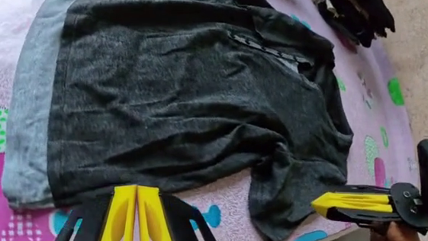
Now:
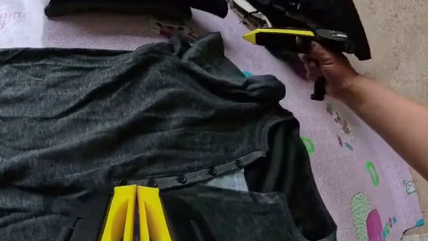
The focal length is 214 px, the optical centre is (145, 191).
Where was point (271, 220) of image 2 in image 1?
[317, 107]
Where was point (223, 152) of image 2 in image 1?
[290, 57]
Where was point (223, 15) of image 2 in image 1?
out of view
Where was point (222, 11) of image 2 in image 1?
out of view
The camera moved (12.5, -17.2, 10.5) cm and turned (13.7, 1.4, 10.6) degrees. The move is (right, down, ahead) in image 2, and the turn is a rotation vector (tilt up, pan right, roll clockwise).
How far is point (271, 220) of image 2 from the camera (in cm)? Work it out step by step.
Same point in image 1: (317, 107)
Lens distortion: too large to triangulate
Estimated depth ≈ 24.7 cm
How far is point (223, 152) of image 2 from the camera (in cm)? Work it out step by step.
Same point in image 1: (290, 57)
Lens distortion: too large to triangulate
Estimated depth ≈ 27.1 cm
